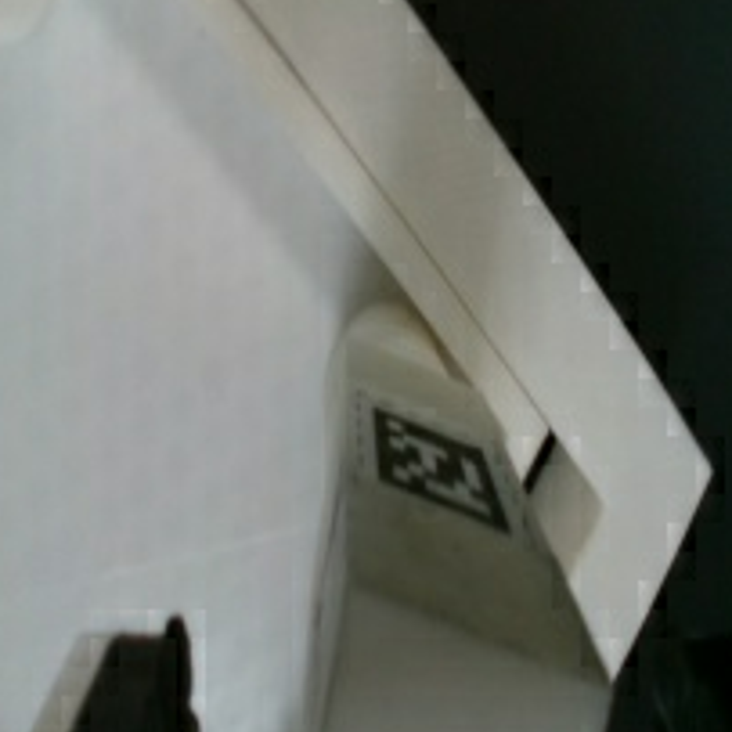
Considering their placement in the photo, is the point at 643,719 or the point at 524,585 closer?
the point at 524,585

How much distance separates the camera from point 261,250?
0.484 feet

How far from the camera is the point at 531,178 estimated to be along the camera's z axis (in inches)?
5.94

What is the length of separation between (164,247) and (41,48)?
37 mm

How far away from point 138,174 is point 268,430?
48 mm

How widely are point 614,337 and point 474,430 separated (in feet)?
0.14

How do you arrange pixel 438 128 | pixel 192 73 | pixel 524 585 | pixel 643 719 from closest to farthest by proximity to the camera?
pixel 524 585 → pixel 438 128 → pixel 192 73 → pixel 643 719

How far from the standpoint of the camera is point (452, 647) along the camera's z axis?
64mm

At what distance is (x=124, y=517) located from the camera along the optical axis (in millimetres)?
154

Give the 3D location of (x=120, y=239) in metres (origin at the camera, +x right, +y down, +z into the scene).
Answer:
(-0.061, -0.018, 0.145)

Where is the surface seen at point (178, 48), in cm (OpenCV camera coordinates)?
(-4.5, -4.3, 14.1)

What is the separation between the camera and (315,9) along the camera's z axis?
115 millimetres

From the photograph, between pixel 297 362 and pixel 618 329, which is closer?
pixel 618 329

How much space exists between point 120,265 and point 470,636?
0.375 feet

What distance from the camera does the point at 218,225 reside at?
146mm

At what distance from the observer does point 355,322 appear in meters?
0.15

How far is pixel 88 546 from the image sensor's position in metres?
0.15

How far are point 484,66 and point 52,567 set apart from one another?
135 millimetres

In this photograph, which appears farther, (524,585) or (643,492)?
(643,492)

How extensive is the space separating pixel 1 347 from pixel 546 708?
0.461ft

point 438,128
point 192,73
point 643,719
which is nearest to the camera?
point 438,128

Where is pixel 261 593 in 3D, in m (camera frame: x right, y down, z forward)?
(-0.029, 0.035, 0.158)

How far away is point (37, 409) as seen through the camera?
0.488 ft
